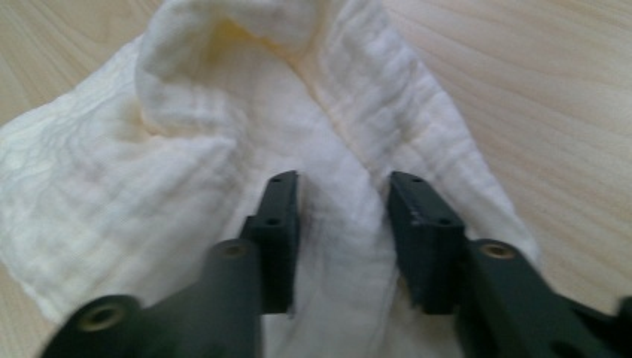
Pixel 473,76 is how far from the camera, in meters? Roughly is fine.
0.14 meters
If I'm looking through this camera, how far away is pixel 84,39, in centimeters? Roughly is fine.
18 centimeters
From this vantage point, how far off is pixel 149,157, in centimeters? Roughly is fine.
8 centimeters
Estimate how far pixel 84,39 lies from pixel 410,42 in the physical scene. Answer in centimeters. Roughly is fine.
18 centimeters
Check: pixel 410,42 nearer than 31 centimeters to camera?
Yes
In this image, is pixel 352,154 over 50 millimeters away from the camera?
Yes
